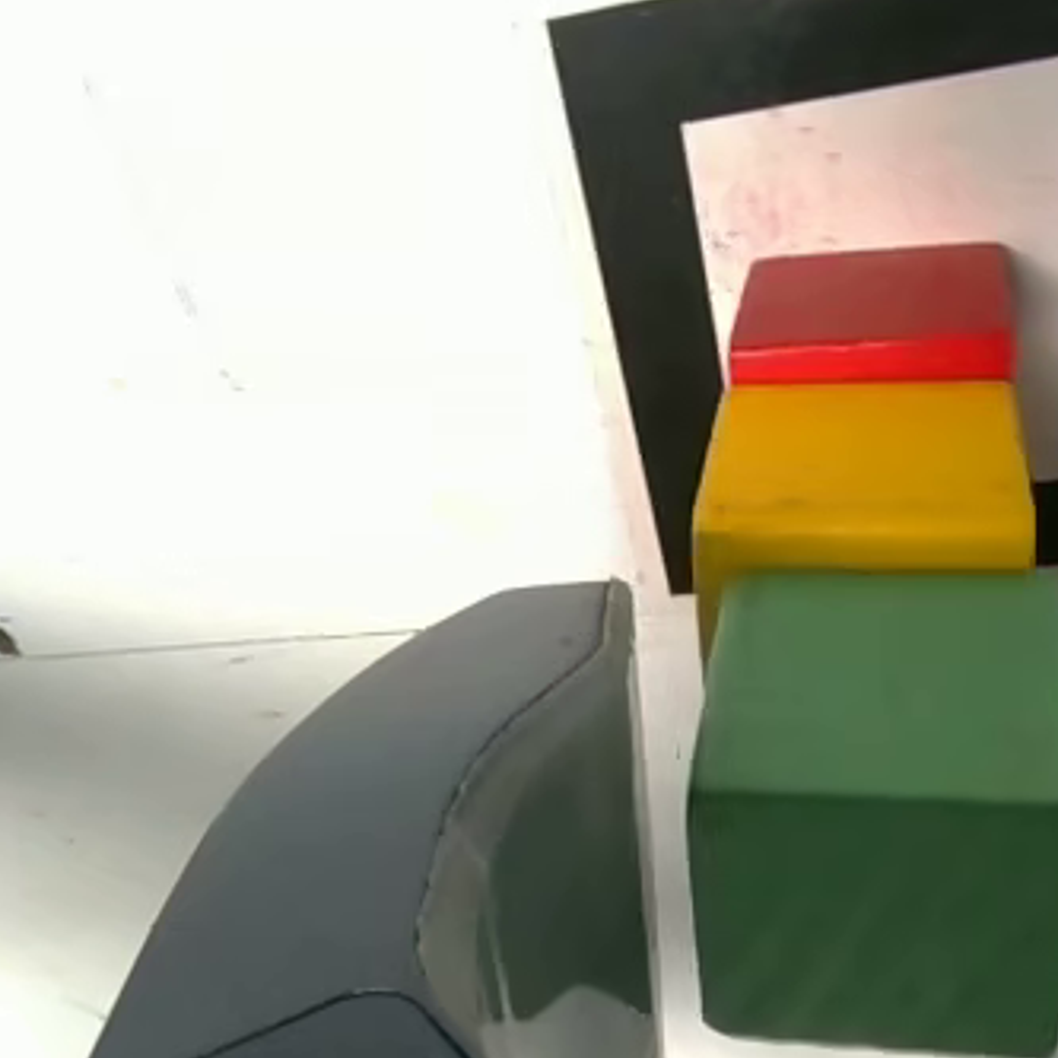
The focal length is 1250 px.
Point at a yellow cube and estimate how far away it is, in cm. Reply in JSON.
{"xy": [830, 478], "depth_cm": 15.6}
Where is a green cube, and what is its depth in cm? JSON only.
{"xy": [894, 818], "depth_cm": 11.8}
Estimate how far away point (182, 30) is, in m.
0.20
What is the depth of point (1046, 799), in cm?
11.4
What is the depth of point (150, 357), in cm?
24.0
